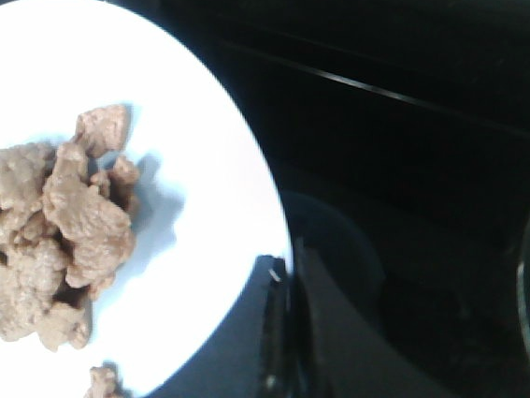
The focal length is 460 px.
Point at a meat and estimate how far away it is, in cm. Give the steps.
Position in the image: (101, 128)
Opposite edges: (95, 108), (109, 150)
Span in the image = sqrt((109 - 95)^2 + (150 - 108)^2) = 44 px
Actual span ≈ 1.3 cm
Distance from the camera = focal length * actual span / span in the image = 460 * 1.3 / 44 = 13.6 cm
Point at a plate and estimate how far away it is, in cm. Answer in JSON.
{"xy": [64, 56], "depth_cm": 14.3}
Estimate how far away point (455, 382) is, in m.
0.205
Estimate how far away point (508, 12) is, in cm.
24.7
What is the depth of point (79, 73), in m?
0.143
